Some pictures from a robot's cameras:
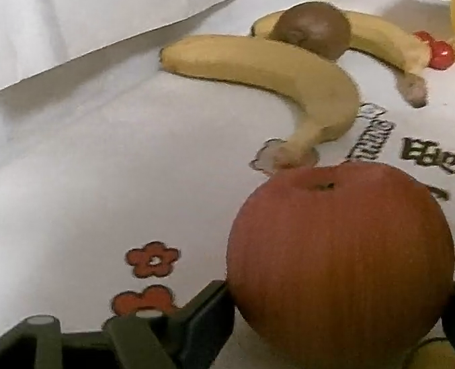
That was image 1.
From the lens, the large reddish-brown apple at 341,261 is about 111 mm away.
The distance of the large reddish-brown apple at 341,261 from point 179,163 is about 161 mm.
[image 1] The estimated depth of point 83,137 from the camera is 280 mm.
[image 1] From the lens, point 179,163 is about 261 mm away.
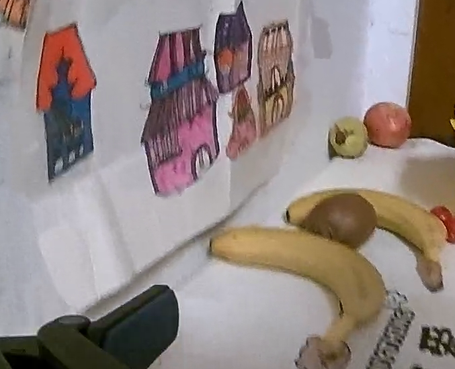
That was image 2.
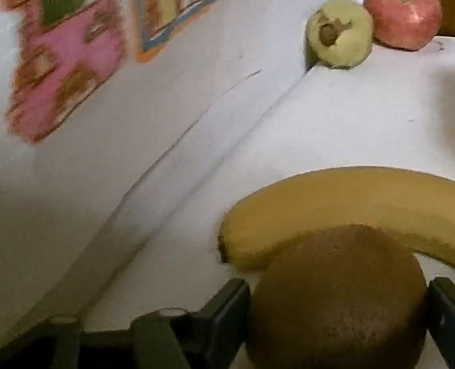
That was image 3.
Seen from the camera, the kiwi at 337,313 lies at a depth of 125 mm.
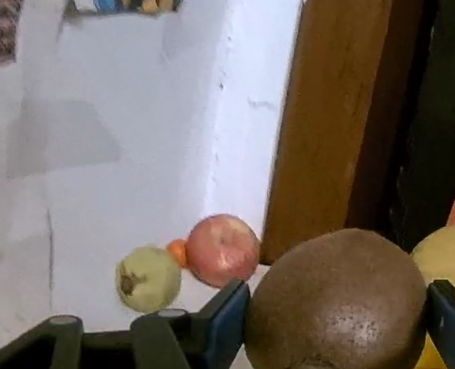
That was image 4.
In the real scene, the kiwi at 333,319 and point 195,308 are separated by 316 mm, point to point.
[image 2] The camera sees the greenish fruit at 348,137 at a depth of 612 mm.
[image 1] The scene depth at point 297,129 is 269 mm.
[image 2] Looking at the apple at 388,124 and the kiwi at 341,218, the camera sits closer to the kiwi.
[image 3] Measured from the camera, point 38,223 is 137 mm away.
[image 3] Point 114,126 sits 163 mm from the camera.
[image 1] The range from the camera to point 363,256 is 110 mm.
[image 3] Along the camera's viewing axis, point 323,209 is 188 mm out.
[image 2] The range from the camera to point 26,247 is 257 mm.
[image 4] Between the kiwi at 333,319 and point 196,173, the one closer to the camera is the kiwi at 333,319.
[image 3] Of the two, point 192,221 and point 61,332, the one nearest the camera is point 61,332.
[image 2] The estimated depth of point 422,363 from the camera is 292 mm.
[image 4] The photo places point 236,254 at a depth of 431 mm.
